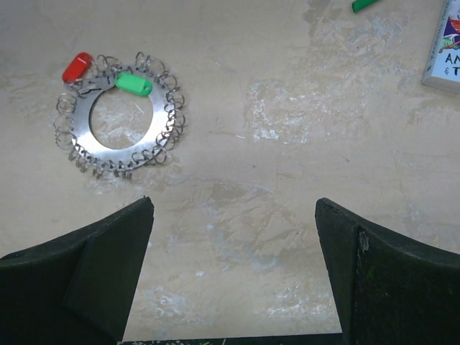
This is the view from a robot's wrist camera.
(1) To shove the red key at pixel (x=82, y=62) toward the middle of the image, which side of it do you press on, left or right?
Solution: Left
(2) If the gripper is at the image centre, which way, right or left, must it move in the image to reach the green key at pixel (x=134, y=84)?
Solution: Left
(3) If the camera were level and pointing due north, would the red key at pixel (x=82, y=62) be toward the east or west?
Solution: West
